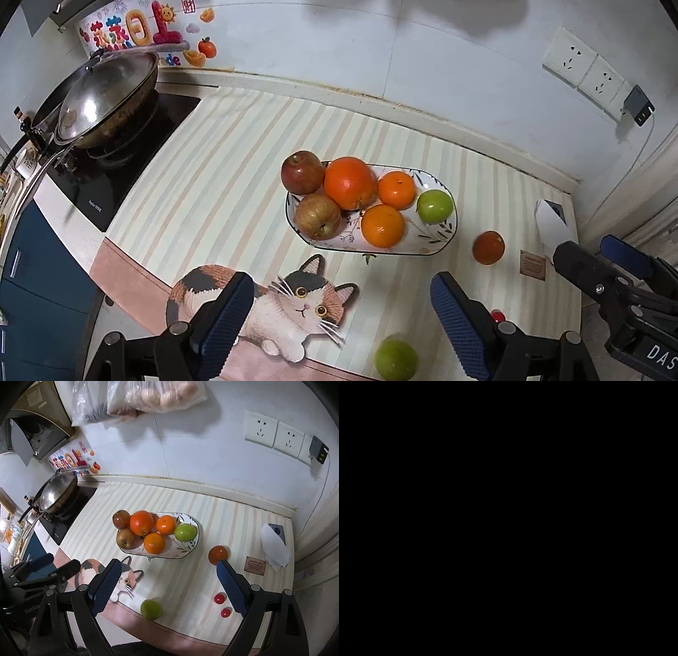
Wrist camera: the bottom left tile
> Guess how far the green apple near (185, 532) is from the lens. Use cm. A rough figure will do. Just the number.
37
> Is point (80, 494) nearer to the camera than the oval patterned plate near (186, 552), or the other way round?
oval patterned plate near (186, 552)
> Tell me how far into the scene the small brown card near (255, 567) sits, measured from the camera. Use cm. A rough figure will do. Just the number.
31
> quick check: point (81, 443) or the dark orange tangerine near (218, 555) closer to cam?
dark orange tangerine near (218, 555)
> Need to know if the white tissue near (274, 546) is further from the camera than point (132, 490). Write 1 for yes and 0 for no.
0
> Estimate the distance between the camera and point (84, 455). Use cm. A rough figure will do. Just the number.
55
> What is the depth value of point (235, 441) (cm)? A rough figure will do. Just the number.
27
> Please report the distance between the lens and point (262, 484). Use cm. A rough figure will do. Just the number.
35
